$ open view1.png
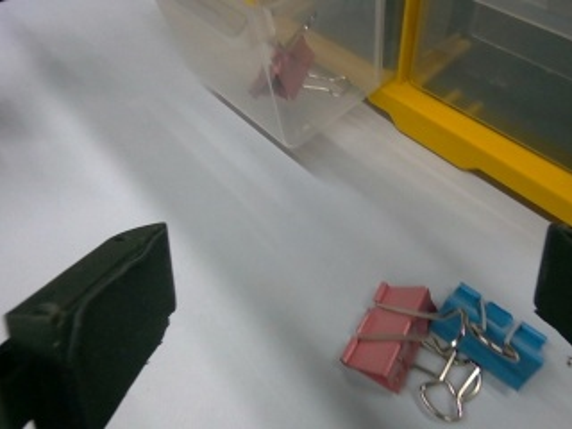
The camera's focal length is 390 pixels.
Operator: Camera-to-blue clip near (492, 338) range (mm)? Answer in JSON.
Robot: {"value_mm": 148}
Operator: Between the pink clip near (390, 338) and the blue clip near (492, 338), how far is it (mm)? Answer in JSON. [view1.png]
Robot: {"value_mm": 41}
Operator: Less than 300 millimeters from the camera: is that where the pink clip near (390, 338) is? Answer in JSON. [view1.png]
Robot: {"value": true}
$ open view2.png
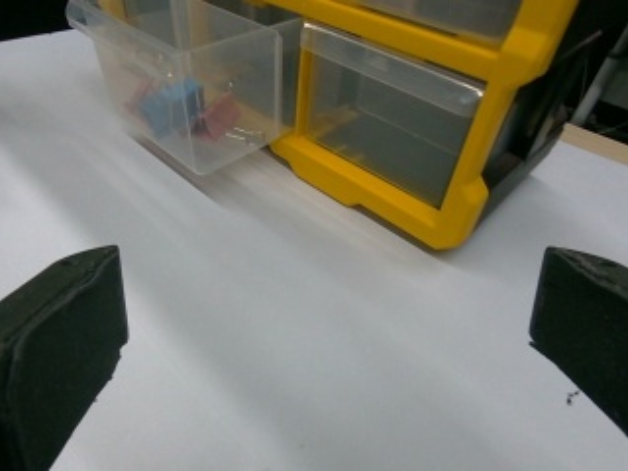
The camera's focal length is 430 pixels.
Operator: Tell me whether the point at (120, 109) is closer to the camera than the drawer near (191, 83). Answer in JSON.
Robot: {"value": false}
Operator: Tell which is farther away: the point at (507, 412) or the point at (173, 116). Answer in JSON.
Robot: {"value": "point at (173, 116)"}
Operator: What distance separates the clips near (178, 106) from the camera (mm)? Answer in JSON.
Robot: {"value_mm": 239}
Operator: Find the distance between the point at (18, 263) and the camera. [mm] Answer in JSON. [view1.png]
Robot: {"value_mm": 224}
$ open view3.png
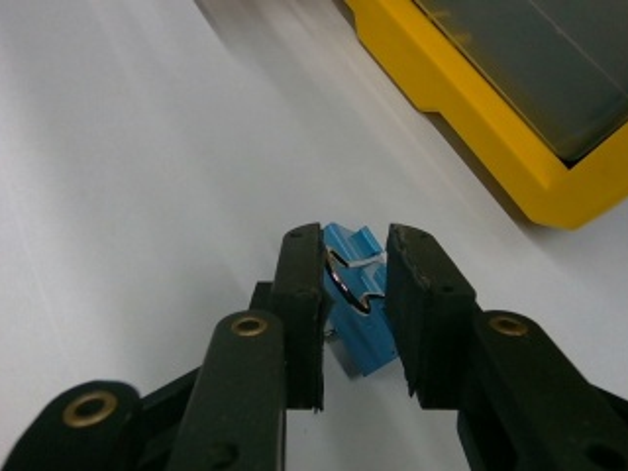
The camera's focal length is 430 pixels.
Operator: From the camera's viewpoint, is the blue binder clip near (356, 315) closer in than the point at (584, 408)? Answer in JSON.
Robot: {"value": false}
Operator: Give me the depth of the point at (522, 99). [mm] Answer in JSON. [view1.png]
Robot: {"value_mm": 173}
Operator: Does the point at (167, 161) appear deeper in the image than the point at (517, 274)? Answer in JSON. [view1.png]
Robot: {"value": true}
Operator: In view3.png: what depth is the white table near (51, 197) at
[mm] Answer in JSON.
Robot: {"value_mm": 132}
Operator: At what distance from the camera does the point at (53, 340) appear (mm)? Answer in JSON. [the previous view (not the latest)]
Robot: {"value_mm": 63}
